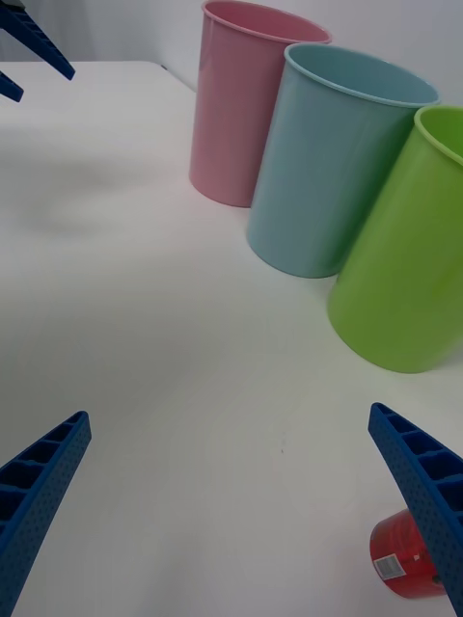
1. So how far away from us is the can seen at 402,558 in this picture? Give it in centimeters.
about 24.8 cm
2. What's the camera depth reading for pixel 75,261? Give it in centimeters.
about 43.6 cm
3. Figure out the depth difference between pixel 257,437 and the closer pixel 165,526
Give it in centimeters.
about 6.0 cm
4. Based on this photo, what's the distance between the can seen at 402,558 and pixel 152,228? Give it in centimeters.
about 43.3 cm
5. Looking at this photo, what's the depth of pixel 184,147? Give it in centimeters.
about 66.9 cm
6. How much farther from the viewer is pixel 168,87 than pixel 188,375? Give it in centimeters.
about 48.9 cm
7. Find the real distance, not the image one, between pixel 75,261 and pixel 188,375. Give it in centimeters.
about 19.6 cm
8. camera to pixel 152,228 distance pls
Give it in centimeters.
about 50.4 cm
